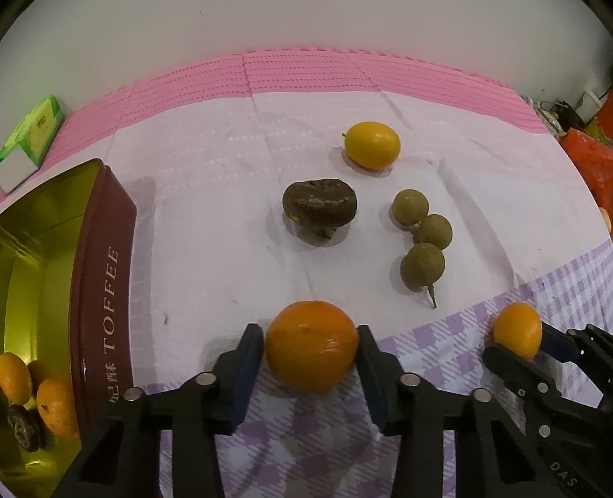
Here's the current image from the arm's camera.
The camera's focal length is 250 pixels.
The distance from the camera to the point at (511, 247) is 6.5 inches.
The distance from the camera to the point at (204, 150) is 7.1 inches.
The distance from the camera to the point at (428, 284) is 5.2 inches.
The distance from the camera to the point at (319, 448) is 3.8 inches.
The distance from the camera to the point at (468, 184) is 7.4 inches.
